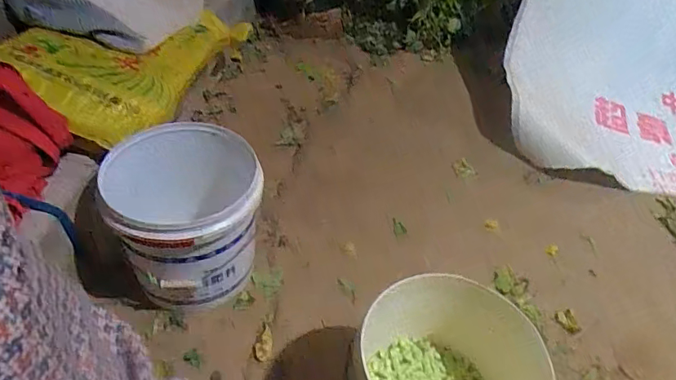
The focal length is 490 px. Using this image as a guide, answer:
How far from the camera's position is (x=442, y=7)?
171.3cm

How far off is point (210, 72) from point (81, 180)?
0.521 meters

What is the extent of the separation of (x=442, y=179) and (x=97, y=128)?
78.3cm

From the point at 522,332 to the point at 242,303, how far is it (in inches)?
19.66

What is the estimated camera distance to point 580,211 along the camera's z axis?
3.857ft

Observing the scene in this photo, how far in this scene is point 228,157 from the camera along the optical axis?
84.5 centimetres

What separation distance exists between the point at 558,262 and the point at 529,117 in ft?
1.380

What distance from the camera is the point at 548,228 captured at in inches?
44.80

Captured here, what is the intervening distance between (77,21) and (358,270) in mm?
745

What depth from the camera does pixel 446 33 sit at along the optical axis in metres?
1.745

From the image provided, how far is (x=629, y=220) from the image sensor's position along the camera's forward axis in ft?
3.787

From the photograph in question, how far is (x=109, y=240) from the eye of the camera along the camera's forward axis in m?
0.929

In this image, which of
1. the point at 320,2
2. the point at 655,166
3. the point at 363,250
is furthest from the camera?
the point at 320,2

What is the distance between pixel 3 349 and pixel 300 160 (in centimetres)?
106.9

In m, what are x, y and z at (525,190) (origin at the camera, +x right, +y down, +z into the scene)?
(0.465, 0.001, 1.217)

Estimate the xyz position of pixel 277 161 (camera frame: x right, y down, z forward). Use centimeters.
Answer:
(-15.4, -7.3, 124.1)

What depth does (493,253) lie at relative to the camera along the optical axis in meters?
1.074

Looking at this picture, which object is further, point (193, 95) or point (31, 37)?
point (193, 95)

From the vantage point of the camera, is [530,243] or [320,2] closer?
[530,243]

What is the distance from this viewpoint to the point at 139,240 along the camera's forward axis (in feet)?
2.399

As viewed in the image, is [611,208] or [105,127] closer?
[105,127]

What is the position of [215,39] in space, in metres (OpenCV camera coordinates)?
(-0.290, -0.357, 1.163)

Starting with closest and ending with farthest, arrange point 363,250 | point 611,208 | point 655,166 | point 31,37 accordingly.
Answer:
point 31,37 → point 363,250 → point 611,208 → point 655,166
